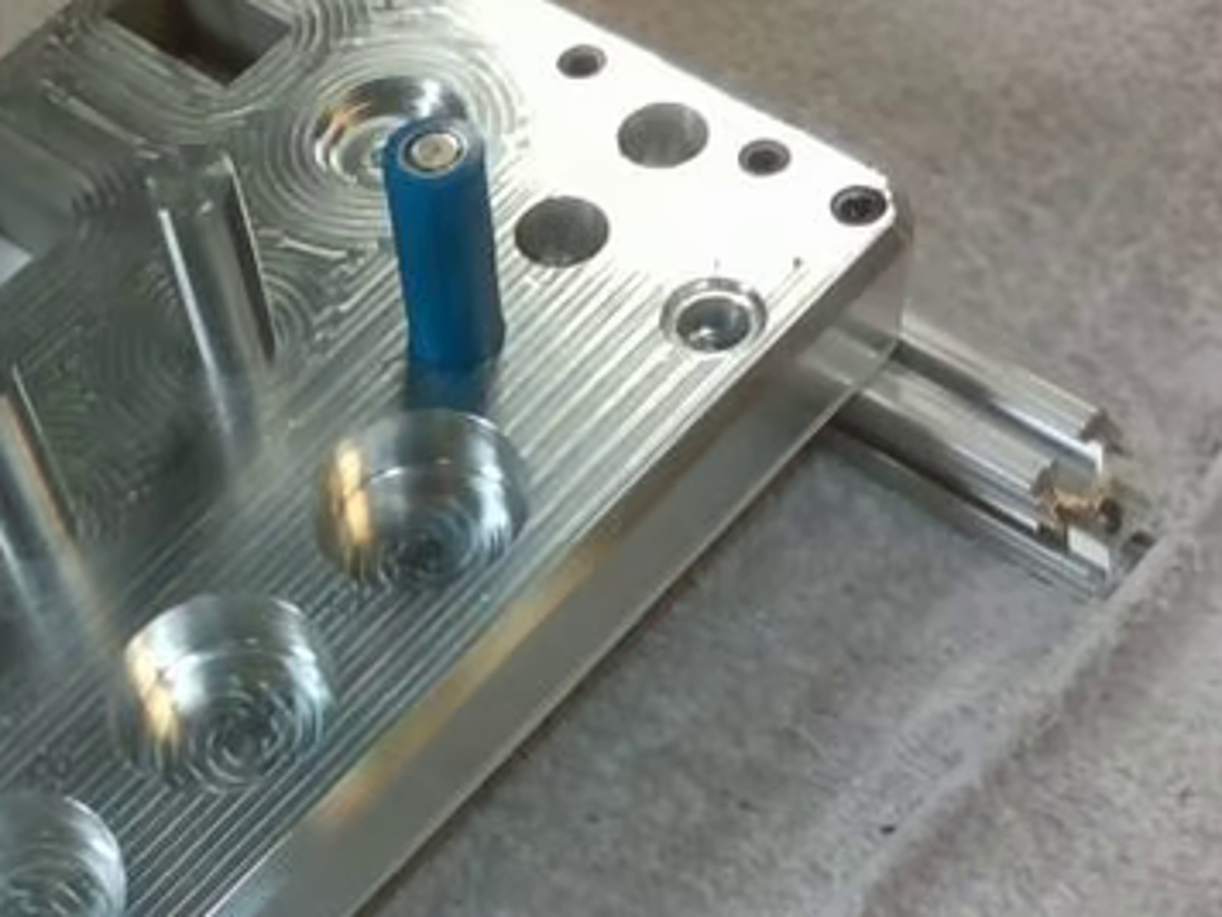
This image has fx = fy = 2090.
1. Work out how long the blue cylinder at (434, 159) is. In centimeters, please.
5
